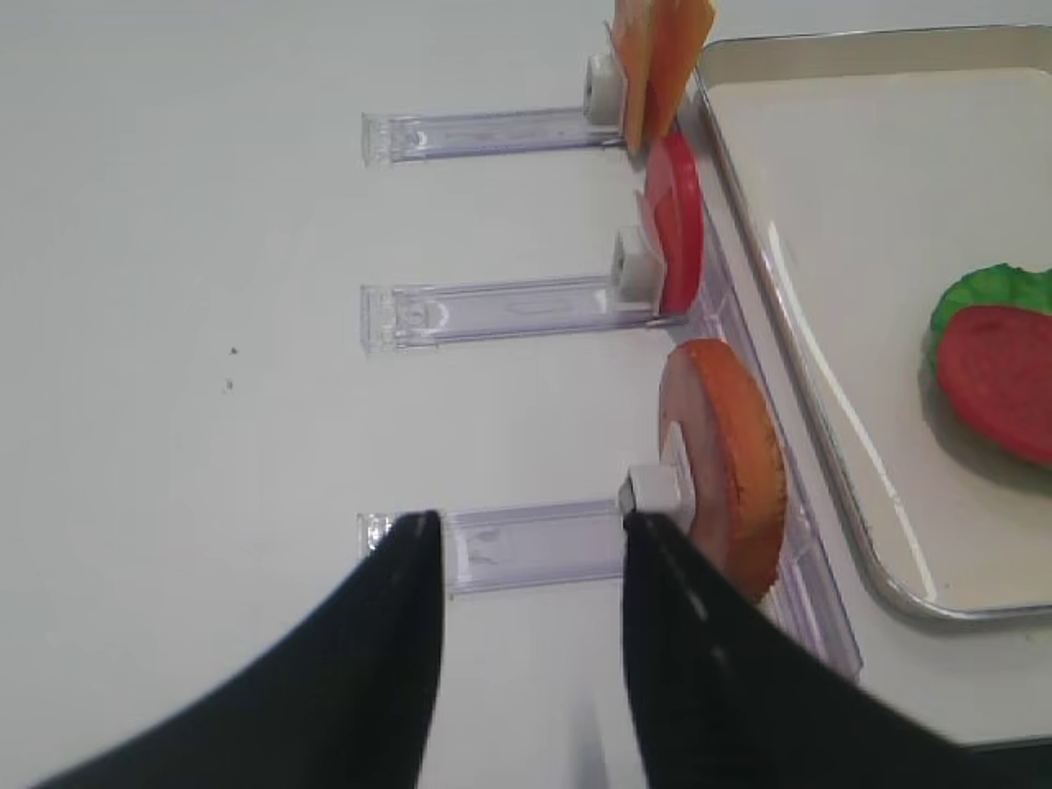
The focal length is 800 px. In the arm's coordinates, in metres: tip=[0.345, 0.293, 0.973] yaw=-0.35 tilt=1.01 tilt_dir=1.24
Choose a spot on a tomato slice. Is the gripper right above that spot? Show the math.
Tomato slice: at (995, 349)
Where the gripper would land: (551, 783)
Error right in the picture ≈ 0.200 m
Error up in the picture ≈ 0.166 m
Picture right, in the arm's axes = (cos(yaw), sin(yaw)) = (cos(-0.35), sin(-0.35)) = (0.939, -0.343)
Picture up, in the arm's axes = (-sin(yaw), cos(yaw)) = (0.343, 0.939)
Move = error right × picture right + error up × picture up = 0.200 × (0.939, -0.343) + 0.166 × (0.343, 0.939) = (0.245, 0.087) m
New position = tip + move = (0.345, 0.293) + (0.245, 0.087) = (0.590, 0.380) m
Length of the move = √(0.245² + 0.087²) = 0.260 m
Lined up (within 0.02 m)? 0.260 ≥ 0.02, so no
